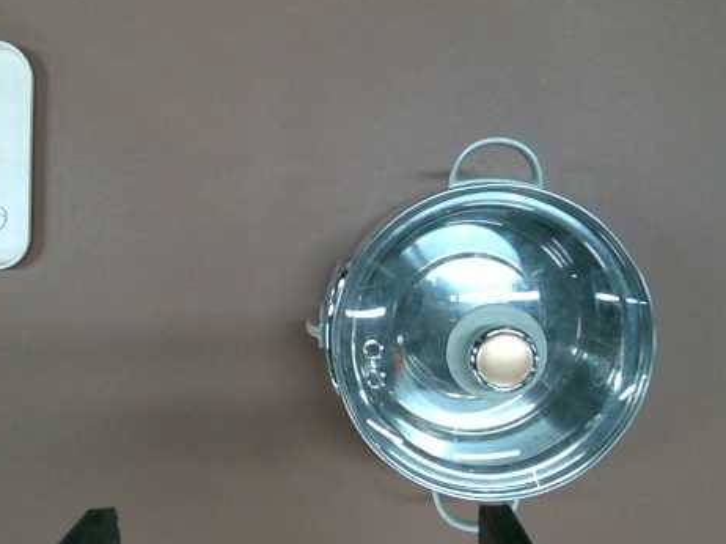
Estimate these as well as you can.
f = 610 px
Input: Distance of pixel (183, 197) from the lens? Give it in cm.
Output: 59.1 centimetres
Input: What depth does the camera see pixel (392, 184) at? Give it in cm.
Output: 58.7 centimetres
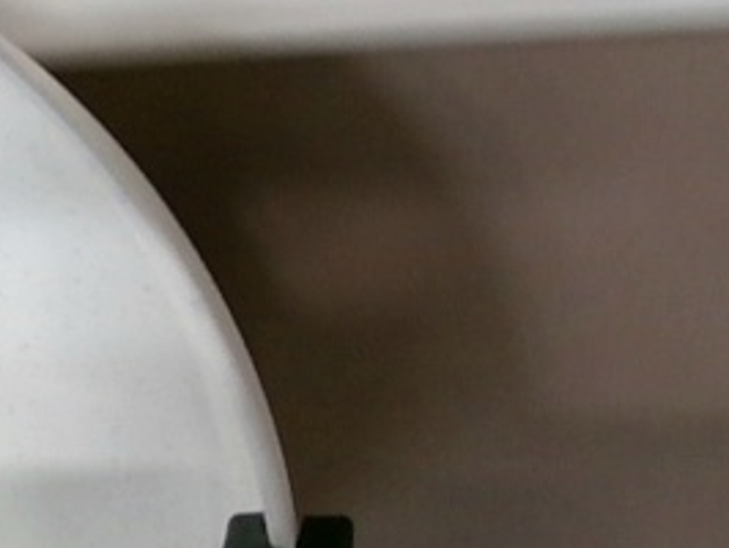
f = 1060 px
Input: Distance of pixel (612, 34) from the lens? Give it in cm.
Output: 16.0 centimetres
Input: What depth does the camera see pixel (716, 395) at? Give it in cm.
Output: 17.2 centimetres
